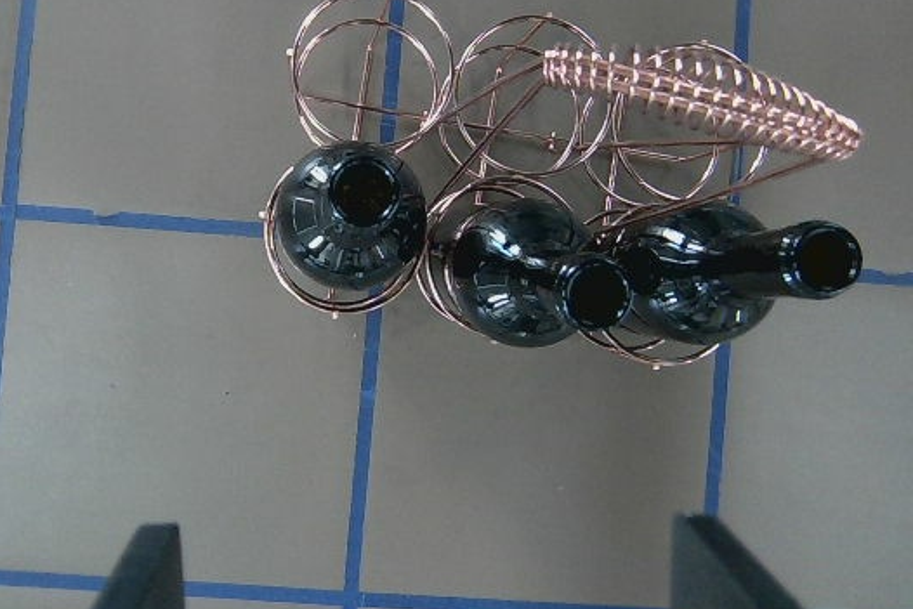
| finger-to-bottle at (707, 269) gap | 24 centimeters |
